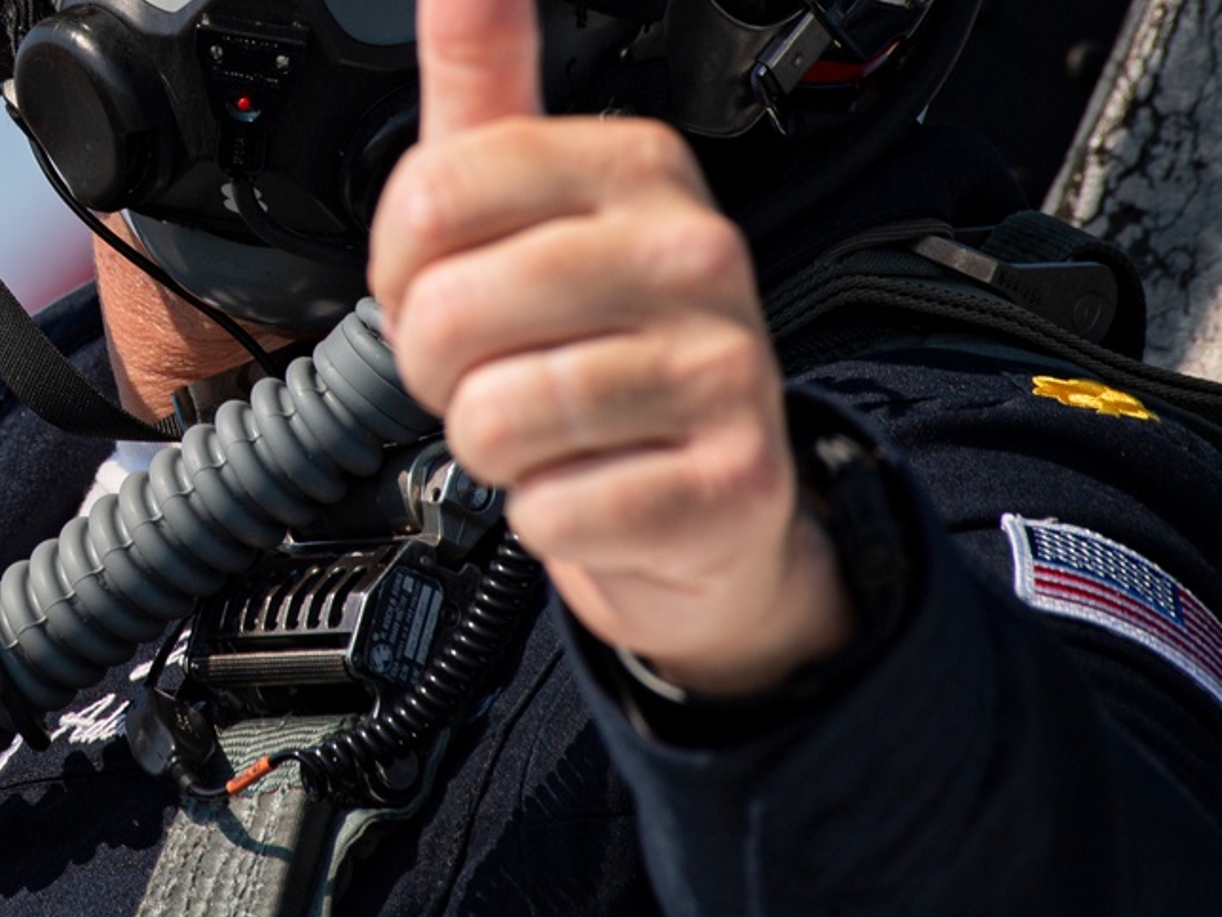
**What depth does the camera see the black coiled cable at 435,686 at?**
The camera is 0.748m from the black coiled cable at 435,686.

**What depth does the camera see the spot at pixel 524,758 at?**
The camera is 0.745m from the spot at pixel 524,758.

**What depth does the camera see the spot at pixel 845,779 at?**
The camera is 0.586m from the spot at pixel 845,779.

